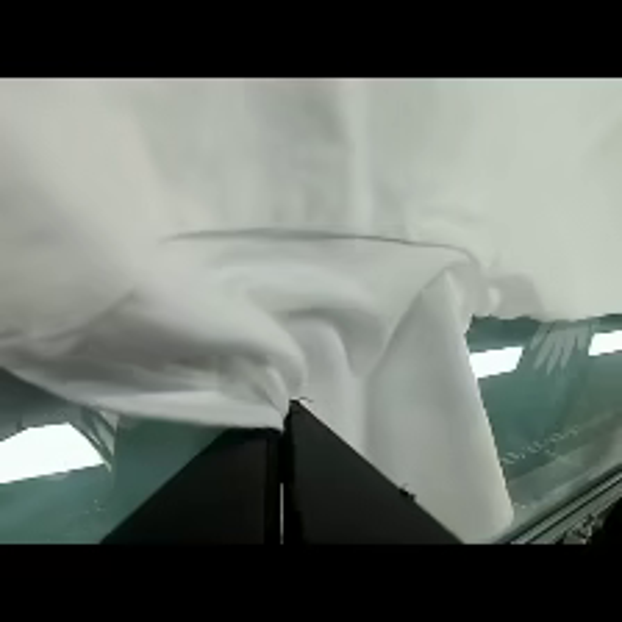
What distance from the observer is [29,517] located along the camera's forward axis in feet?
0.509

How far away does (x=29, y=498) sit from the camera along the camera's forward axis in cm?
15.3

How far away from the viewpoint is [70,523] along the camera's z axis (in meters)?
0.164

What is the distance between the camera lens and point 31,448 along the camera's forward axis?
14.9 cm
